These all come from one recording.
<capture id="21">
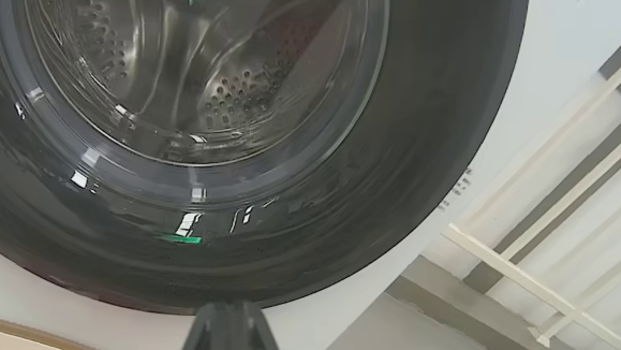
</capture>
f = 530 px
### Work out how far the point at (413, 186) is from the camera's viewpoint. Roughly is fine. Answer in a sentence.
Seen from the camera, the point at (413, 186) lies at a depth of 45 centimeters.

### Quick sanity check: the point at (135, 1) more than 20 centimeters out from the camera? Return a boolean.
True

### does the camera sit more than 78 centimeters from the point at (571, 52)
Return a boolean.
False

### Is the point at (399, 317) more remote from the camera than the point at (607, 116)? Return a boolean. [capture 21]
False

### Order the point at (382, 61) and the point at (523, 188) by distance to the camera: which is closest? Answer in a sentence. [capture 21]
Between the point at (523, 188) and the point at (382, 61), the nearer to the camera turns out to be the point at (382, 61).

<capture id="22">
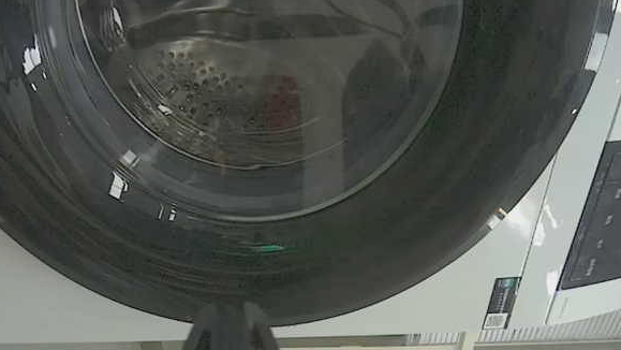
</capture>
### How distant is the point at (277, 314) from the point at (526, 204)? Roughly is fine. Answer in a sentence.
Going straight from the point at (526, 204) to the point at (277, 314) covers 23 centimeters.

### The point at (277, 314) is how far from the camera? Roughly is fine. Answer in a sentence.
Looking through the camera, the point at (277, 314) is about 44 centimeters away.

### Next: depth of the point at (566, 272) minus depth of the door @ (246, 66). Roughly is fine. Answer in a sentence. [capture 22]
Measured from the camera, the point at (566, 272) sits behind the door @ (246, 66) by 8 centimeters.

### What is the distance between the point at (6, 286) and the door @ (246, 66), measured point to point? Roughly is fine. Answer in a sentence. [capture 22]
Going straight from the point at (6, 286) to the door @ (246, 66) covers 31 centimeters.

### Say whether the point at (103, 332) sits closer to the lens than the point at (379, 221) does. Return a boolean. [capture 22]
False

